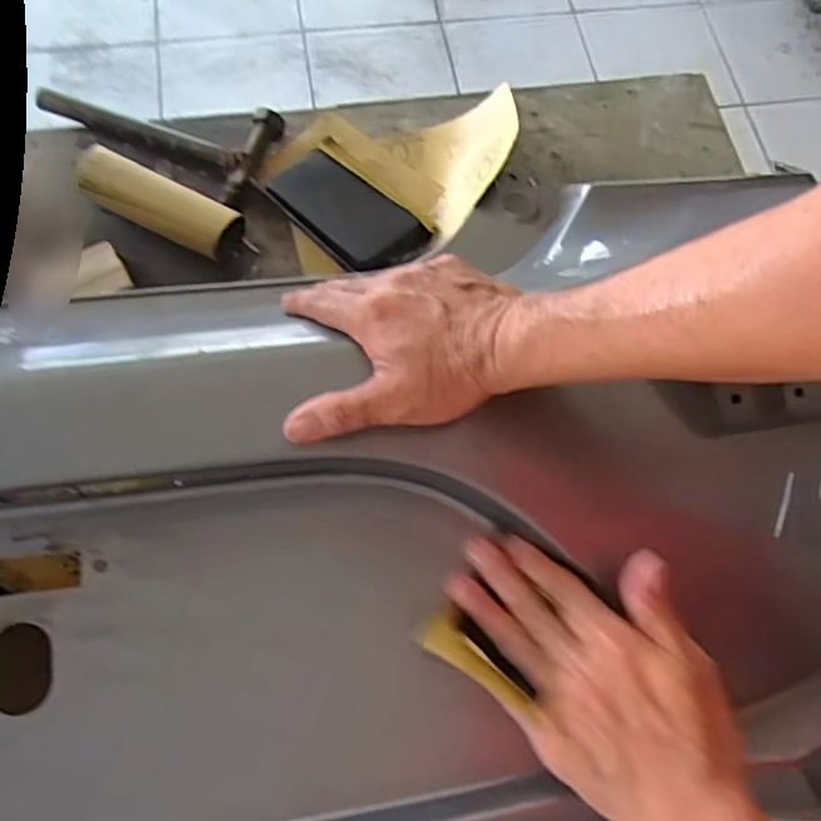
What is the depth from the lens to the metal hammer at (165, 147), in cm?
64.6
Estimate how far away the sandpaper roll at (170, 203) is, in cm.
60.1
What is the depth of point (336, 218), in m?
0.606
